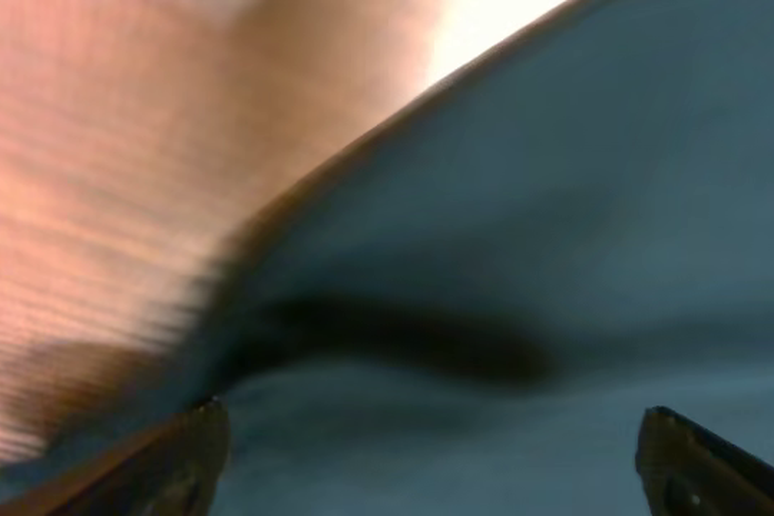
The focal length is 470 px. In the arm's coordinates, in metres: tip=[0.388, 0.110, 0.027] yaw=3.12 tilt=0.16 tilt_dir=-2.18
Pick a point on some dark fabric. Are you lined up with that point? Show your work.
Dark fabric: pixel (629, 198)
Spot straight below the gripper: (420, 335)
Gap right in the image ≈ 0.056 m
Gap up in the image ≈ 0.039 m
Image right, in the arm's axes = (cos(yaw), sin(yaw)) = (cos(3.12), sin(3.12)) = (-1.000, 0.022)
Image up, in the arm's axes = (-sin(yaw), cos(yaw)) = (-0.022, -1.000)
Move = gap right · image right + gap up · image up = 0.056 · (-1.000, 0.022) + 0.039 · (-0.022, -1.000) = (-0.057, -0.038) m
Goal = tip + move = (0.388, 0.110) + (-0.057, -0.038) = (0.331, 0.072) m
Distance to move = √((-0.057)² + (-0.038)²) = 0.069 m
Lined up (within 0.02 m)? 0.069 ≥ 0.02, so no
